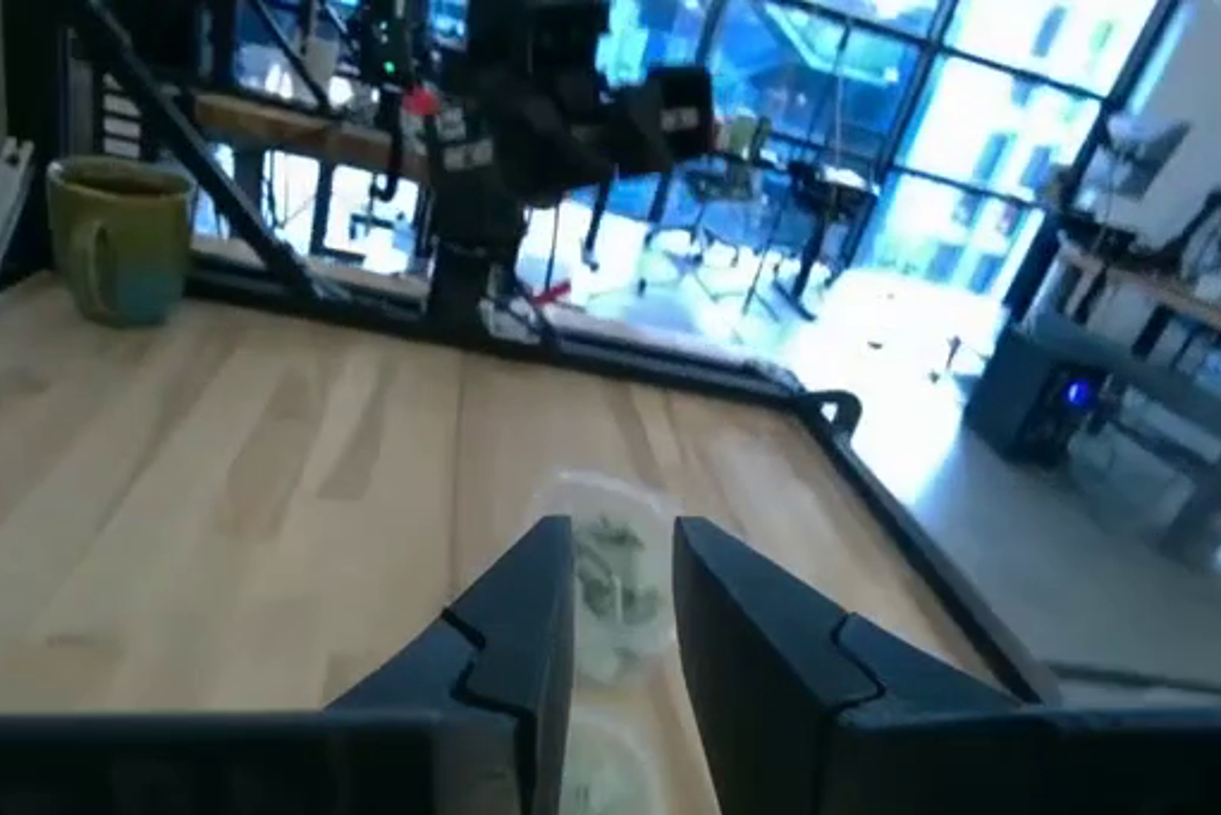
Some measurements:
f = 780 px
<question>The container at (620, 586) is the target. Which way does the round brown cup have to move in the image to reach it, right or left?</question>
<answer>right</answer>
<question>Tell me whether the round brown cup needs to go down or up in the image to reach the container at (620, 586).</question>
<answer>down</answer>
